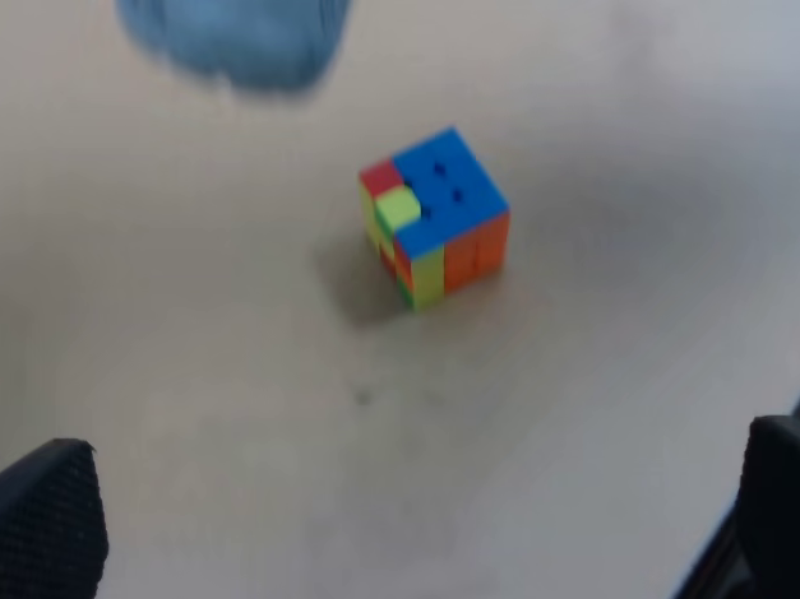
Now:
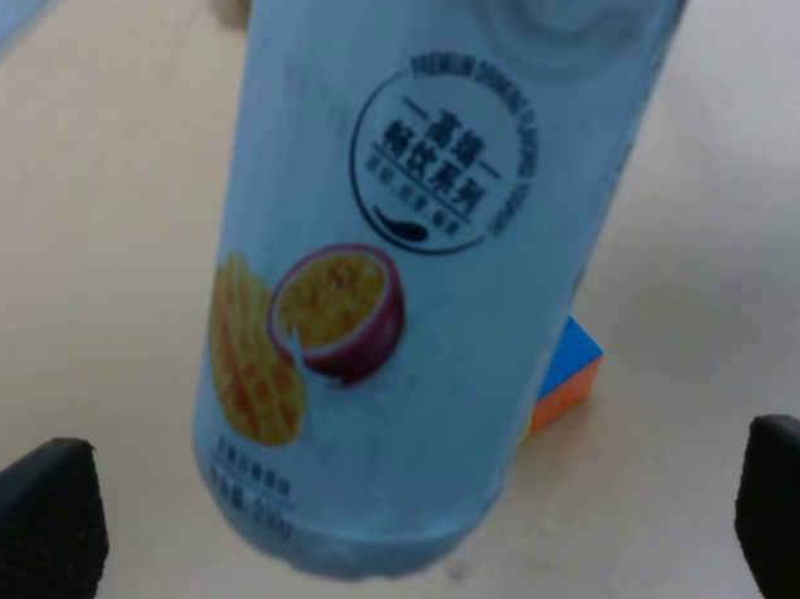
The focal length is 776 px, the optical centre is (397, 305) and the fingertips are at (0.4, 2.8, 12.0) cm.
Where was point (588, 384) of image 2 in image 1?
[500, 250]
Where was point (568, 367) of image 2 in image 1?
[475, 213]
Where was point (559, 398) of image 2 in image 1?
[470, 254]
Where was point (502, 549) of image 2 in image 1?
[404, 382]
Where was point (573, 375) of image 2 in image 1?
[482, 227]
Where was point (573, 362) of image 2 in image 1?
[480, 210]
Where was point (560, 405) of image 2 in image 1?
[473, 266]
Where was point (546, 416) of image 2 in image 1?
[459, 272]
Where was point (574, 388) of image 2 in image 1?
[484, 247]
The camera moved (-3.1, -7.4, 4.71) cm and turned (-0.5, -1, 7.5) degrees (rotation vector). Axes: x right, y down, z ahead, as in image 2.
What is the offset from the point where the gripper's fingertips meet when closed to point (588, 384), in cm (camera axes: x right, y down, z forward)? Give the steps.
In image 1: (500, 250)
Lens distortion: small
Without the rotation = (500, 250) rotated by (0.5, 1, -7.5) degrees = (505, 229)
Shift in y = 229 − 384 = -155 px
Pixels from centre = 229 − 305 = -76 px
Depth = (focal length × move down − pixels from centre × move ahead) ÷ shift = (776 × (-7.4) − (-76) × 4.71) ÷ (-155) = (-5742.4 − (-357.96)) ÷ (-155) = -5384.44 ÷ (-155) = 34.7 cm
Right of the camera = (x − centre x) × depth ÷ focal length = (588 − 397) × 34.7 ÷ 776 = 8.5 cm
Down from the camera = (y − centre y) × depth ÷ focal length = (384 − 305) × 34.7 ÷ 776 = 3.5 cm
Offset = (right, down, depth) − fingertips = (8.5, 3.5, 34.7) − (0.4, 2.8, 12.0) = (8.1, 0.7, 22.7) cm
Between the fingers? no
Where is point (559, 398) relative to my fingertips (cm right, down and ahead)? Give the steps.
In image 1: (470, 254)
Lens distortion: small
Without the rotation = (470, 254) rotated by (0.5, 1, -7.5) degrees = (476, 237)
Shift in y = 237 − 398 = -161 px
Pixels from centre = 237 − 305 = -68 px
Depth = (focal length × move down − pixels from centre × move ahead) ÷ shift = (776 × (-7.4) − (-68) × 4.71) ÷ (-161) = (-5742.4 − (-320.28)) ÷ (-161) = -5422.12 ÷ (-161) = 33.7 cm
Right of the camera = (x − centre x) × depth ÷ focal length = (559 − 397) × 33.7 ÷ 776 = 7.0 cm
Down from the camera = (y − centre y) × depth ÷ focal length = (398 − 305) × 33.7 ÷ 776 = 4.0 cm
Offset = (right, down, depth) − fingertips = (7.0, 4.0, 33.7) − (0.4, 2.8, 12.0) = (6.6, 1.2, 21.7) cm
Between the fingers? no
